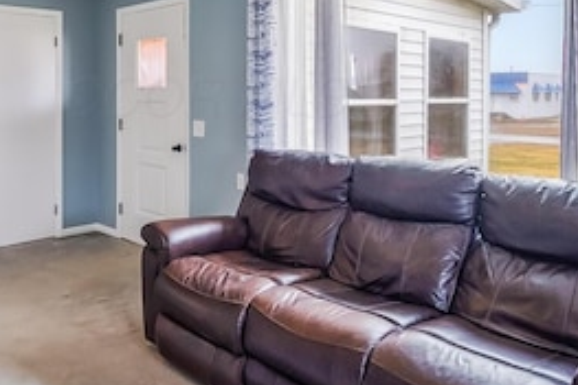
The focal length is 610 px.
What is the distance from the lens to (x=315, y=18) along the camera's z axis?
11.5 ft

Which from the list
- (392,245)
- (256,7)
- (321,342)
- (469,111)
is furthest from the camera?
(469,111)

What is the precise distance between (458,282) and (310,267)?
28.1 inches

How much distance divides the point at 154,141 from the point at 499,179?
2999 millimetres

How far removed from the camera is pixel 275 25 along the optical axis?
3.70 metres

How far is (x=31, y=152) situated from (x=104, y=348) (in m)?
2.55

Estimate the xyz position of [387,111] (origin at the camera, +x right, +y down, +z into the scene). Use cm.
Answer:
(65, -58, 425)

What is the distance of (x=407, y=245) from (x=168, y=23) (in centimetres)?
286

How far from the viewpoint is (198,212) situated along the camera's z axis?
459 centimetres

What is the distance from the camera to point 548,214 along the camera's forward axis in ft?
8.15

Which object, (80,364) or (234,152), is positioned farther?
(234,152)

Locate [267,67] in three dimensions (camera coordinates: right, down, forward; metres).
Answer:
(-0.15, -0.80, 3.75)

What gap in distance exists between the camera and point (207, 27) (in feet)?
14.3

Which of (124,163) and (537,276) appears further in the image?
(124,163)

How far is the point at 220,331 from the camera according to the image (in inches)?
105

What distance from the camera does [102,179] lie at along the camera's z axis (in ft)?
18.3

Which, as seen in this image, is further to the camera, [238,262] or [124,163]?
[124,163]

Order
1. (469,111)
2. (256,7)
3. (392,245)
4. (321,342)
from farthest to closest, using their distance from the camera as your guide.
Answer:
(469,111), (256,7), (392,245), (321,342)

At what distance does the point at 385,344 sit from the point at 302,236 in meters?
1.00

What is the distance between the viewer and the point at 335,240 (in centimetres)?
303

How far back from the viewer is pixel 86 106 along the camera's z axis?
539cm

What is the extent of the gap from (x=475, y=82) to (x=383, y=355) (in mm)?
2981

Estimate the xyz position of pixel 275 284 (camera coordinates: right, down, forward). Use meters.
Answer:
(-0.08, 0.38, 2.76)
